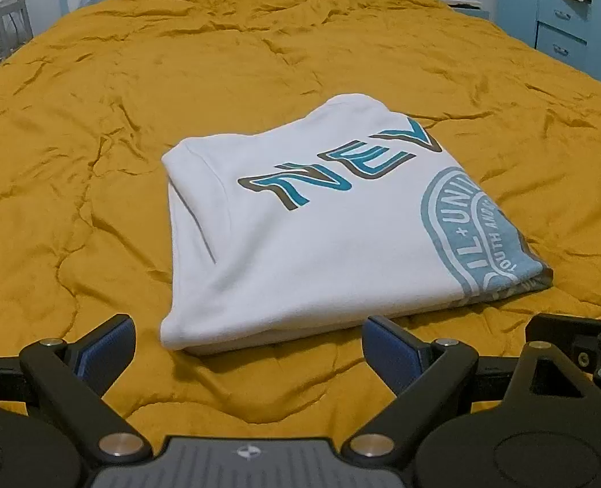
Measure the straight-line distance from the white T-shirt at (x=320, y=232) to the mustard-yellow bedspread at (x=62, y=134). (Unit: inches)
17.1 inches.
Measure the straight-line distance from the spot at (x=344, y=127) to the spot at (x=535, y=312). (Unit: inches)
11.2 inches.
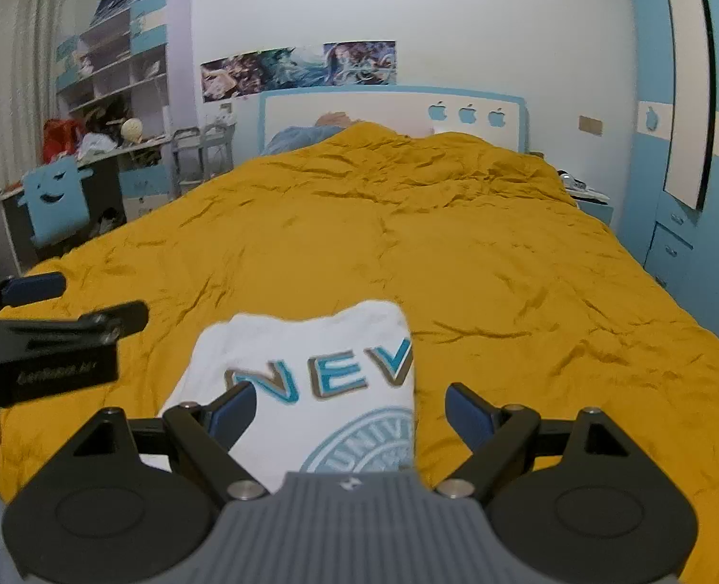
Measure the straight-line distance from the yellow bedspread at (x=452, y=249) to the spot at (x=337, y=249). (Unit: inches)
9.2 inches.
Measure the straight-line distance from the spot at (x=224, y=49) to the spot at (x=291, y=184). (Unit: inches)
54.1 inches.
